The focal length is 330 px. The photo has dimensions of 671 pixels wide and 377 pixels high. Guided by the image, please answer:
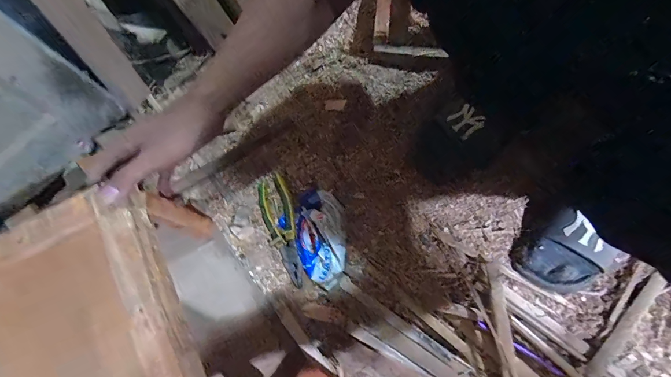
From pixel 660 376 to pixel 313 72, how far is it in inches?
26.08

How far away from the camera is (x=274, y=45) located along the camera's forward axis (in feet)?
1.122

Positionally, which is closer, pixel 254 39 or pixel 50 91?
pixel 254 39

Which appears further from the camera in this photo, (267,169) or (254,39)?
(267,169)

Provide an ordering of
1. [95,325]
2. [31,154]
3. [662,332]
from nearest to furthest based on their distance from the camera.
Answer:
[95,325], [662,332], [31,154]

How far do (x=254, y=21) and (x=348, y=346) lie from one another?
1.344ft

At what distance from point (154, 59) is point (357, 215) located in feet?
1.460

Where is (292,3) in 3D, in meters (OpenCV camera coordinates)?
(-0.042, -0.183, 0.325)

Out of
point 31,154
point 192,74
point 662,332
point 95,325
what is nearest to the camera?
point 95,325

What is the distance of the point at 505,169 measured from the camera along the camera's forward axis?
1.805 feet

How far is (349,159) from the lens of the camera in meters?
0.548

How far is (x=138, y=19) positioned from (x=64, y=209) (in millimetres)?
415

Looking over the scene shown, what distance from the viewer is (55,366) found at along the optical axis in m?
0.279

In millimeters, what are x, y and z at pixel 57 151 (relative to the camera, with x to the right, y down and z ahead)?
(-447, -60, 530)

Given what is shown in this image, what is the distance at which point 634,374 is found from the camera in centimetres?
42.2

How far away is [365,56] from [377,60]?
0.86 inches

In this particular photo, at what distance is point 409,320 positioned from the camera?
470 mm

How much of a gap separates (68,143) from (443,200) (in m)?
0.611

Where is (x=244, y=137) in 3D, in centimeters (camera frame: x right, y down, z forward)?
(-15.3, -8.5, 55.5)

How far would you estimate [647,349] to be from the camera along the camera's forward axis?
0.437 meters

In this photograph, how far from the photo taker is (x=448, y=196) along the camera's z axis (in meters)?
0.525

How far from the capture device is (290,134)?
0.560 metres

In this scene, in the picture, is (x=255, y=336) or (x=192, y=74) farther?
(x=192, y=74)
